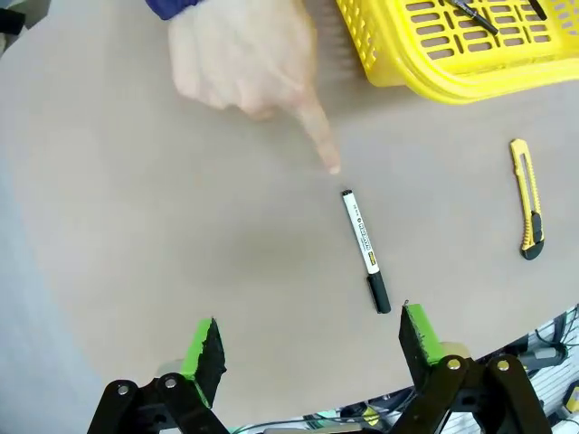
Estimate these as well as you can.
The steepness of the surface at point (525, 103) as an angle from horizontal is 0 deg.
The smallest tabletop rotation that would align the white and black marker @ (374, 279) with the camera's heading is 25 deg.
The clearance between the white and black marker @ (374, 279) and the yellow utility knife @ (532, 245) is 17.4 centimetres.
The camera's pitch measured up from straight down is 12 deg.
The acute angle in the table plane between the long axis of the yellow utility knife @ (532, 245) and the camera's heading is 20 deg.
